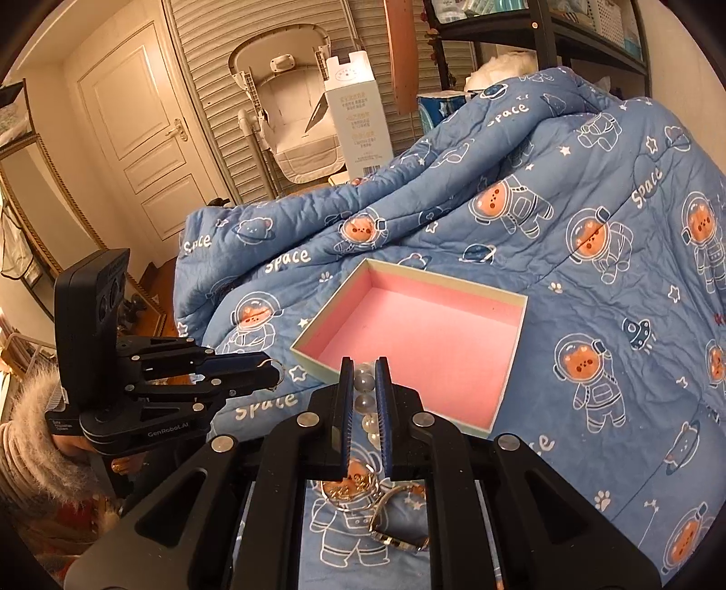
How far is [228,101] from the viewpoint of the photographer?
1037mm

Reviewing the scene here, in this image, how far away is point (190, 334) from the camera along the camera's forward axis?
406 millimetres

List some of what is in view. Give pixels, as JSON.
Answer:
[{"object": "pearl bracelet", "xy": [365, 400]}, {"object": "silver bangle", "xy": [399, 522]}]

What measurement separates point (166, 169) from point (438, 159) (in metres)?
2.143

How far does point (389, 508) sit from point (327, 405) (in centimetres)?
17.2

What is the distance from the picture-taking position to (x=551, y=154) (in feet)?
0.834

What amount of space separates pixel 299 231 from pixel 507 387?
0.344 meters

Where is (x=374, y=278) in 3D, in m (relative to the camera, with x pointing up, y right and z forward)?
(0.019, 0.016, 0.361)

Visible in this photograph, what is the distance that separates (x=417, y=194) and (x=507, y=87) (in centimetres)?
28.0

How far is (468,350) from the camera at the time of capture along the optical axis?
27.8 centimetres

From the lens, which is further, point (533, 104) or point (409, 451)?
point (533, 104)

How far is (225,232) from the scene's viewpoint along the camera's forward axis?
37.9 cm

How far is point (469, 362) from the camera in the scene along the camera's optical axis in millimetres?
267

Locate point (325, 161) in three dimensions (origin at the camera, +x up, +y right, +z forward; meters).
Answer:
(0.594, -0.168, 1.162)

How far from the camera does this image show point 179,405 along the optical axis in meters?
0.128

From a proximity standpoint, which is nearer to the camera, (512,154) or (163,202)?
(512,154)

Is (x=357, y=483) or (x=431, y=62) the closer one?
(x=357, y=483)

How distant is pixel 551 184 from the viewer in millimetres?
263
